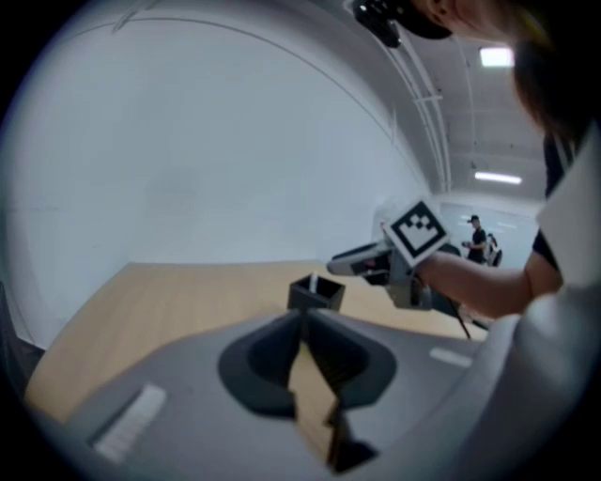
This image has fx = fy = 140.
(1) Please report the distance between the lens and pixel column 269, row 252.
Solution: Somewhere near 718 millimetres.
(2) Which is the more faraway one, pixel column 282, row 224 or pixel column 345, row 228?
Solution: I think pixel column 345, row 228.
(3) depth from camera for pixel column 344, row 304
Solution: It's 415 millimetres away.
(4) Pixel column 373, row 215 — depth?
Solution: Estimated at 1254 millimetres.
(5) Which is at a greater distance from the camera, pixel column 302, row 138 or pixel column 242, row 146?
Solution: I think pixel column 302, row 138.
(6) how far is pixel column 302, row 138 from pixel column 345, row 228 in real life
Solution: Somewhere around 669 millimetres.
